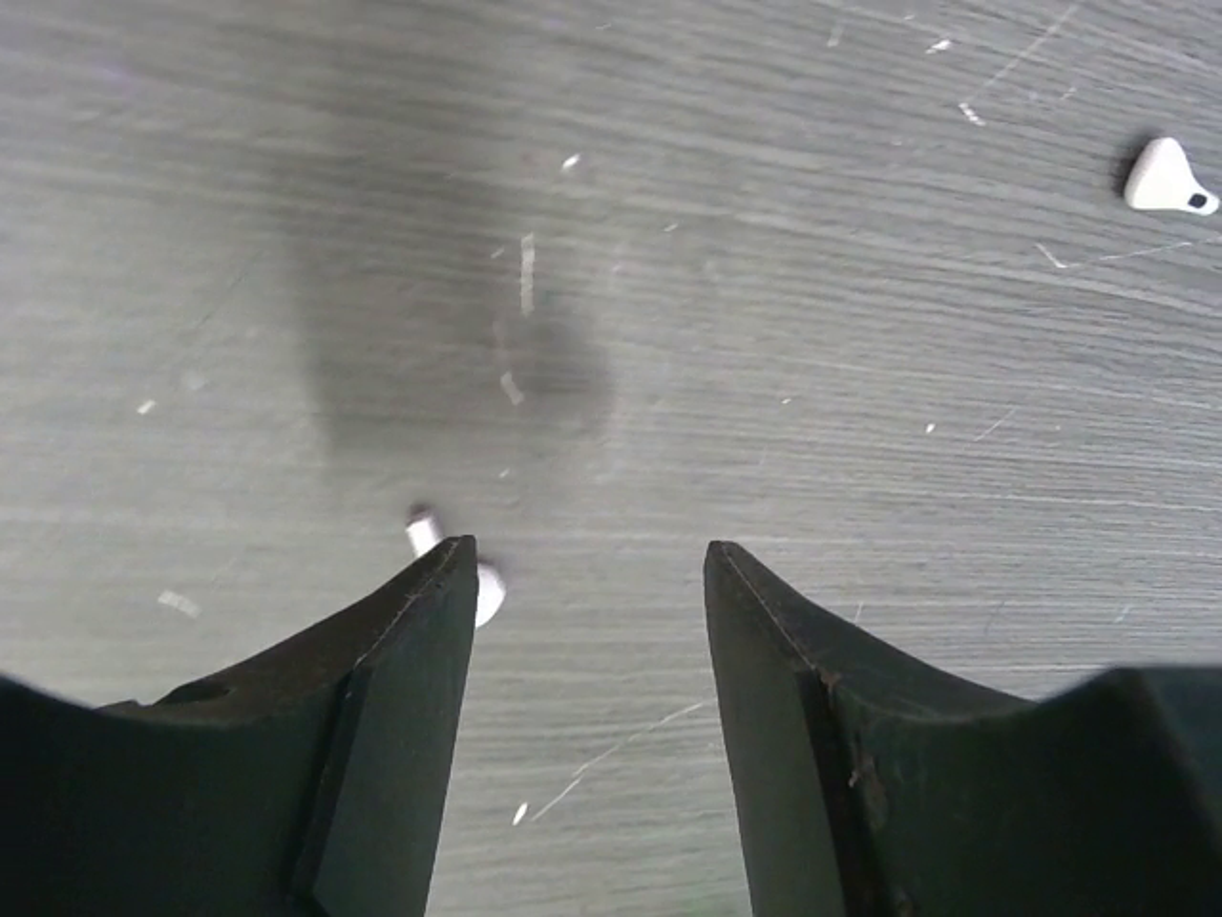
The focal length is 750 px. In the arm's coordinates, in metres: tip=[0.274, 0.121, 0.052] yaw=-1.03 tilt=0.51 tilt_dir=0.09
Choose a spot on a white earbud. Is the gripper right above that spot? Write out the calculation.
White earbud: at (1159, 180)
Where the gripper would land: (551, 471)
Offset right in the picture: about 0.155 m
Offset up in the picture: about 0.066 m
Picture right, in the arm's axes = (cos(yaw), sin(yaw)) = (cos(-1.03), sin(-1.03)) = (0.515, -0.857)
Picture up, in the arm's axes = (-sin(yaw), cos(yaw)) = (0.857, 0.515)
Move = offset right * picture right + offset up * picture up = 0.155 * (0.515, -0.857) + 0.066 * (0.857, 0.515) = (0.136, -0.099) m
New position = tip + move = (0.274, 0.121) + (0.136, -0.099) = (0.410, 0.022) m
Length of the move = sqrt(0.136^2 + (-0.099)^2) = 0.168 m
Lined up (within 0.02 m)? 0.168 >= 0.02, so no
